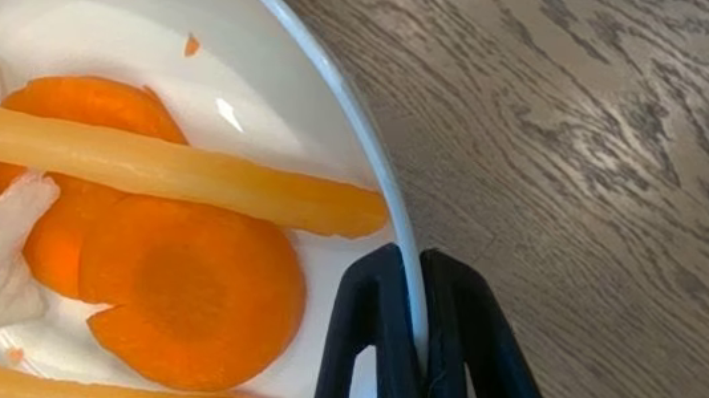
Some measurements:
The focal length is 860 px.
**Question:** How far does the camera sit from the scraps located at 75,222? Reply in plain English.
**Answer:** Close to 0.150 metres.

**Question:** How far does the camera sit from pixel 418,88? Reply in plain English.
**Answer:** Close to 0.757 metres.

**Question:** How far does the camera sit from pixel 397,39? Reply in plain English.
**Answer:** Close to 0.759 metres.

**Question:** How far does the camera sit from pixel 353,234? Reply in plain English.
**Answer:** Close to 0.138 metres.

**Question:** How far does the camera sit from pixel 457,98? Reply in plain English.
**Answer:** Close to 0.752 metres.

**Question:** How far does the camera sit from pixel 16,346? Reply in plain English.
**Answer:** Close to 0.160 metres.

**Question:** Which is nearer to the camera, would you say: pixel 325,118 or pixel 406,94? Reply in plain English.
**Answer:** Pixel 325,118, by the look of it.

